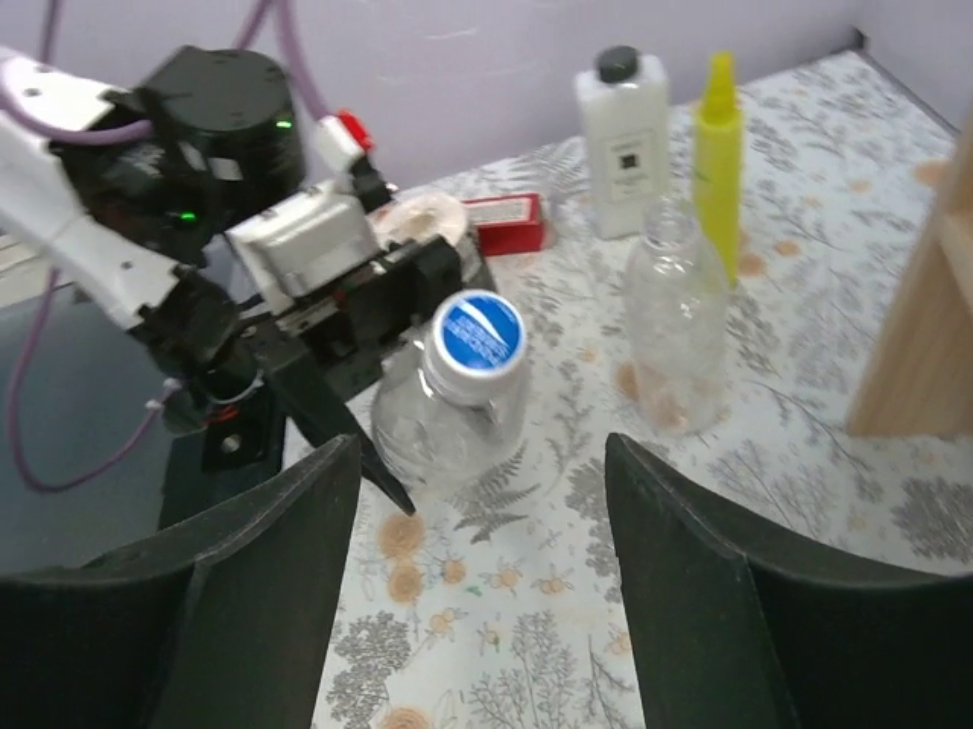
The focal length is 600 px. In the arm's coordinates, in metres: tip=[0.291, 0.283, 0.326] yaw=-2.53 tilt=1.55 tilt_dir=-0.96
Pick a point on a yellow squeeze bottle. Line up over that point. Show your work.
Yellow squeeze bottle: at (718, 155)
Where the gripper would land: (603, 689)
Offset right in the picture ≈ 0.137 m
Offset up in the picture ≈ 0.316 m
Picture right, in the arm's axes = (cos(yaw), sin(yaw)) = (cos(-2.53), sin(-2.53)) = (-0.819, -0.574)
Picture up, in the arm's axes = (-sin(yaw), cos(yaw)) = (0.574, -0.819)
Move = offset right × picture right + offset up × picture up = 0.137 × (-0.819, -0.574) + 0.316 × (0.574, -0.819) = (0.069, -0.337) m
Target = tip + move = (0.291, 0.283) + (0.069, -0.337) = (0.360, -0.054) m
Distance to move = √(0.069² + (-0.337)²) = 0.344 m
Lined up already (within 0.02 m)? 0.344 ≥ 0.02, so no
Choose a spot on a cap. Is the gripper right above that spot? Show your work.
Cap: at (475, 356)
Where the gripper would land: (603, 689)
Offset right in the picture ≈ -0.004 m
Offset up in the picture ≈ 0.036 m
Picture right, in the arm's axes = (cos(yaw), sin(yaw)) = (cos(-2.53), sin(-2.53)) = (-0.819, -0.574)
Picture up, in the arm's axes = (-sin(yaw), cos(yaw)) = (0.574, -0.819)
Move = offset right × picture right + offset up × picture up = -0.004 × (-0.819, -0.574) + 0.036 × (0.574, -0.819) = (0.024, -0.027) m
Target = tip + move = (0.291, 0.283) + (0.024, -0.027) = (0.315, 0.256) m
Distance to move = √(0.024² + (-0.027)²) = 0.036 m
Lined up (within 0.02 m)? 0.036 ≥ 0.02, so no
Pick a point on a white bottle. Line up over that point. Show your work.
White bottle: at (624, 94)
Where the gripper would land: (603, 689)
Offset right in the picture ≈ 0.083 m
Offset up in the picture ≈ 0.408 m
Picture right, in the arm's axes = (cos(yaw), sin(yaw)) = (cos(-2.53), sin(-2.53)) = (-0.819, -0.574)
Picture up, in the arm's axes = (-sin(yaw), cos(yaw)) = (0.574, -0.819)
Move = offset right × picture right + offset up × picture up = 0.083 × (-0.819, -0.574) + 0.408 × (0.574, -0.819) = (0.166, -0.382) m
Target = tip + move = (0.291, 0.283) + (0.166, -0.382) = (0.457, -0.099) m
Distance to move = √(0.166² + (-0.382)²) = 0.417 m
Lined up already (within 0.02 m)? 0.417 ≥ 0.02, so no
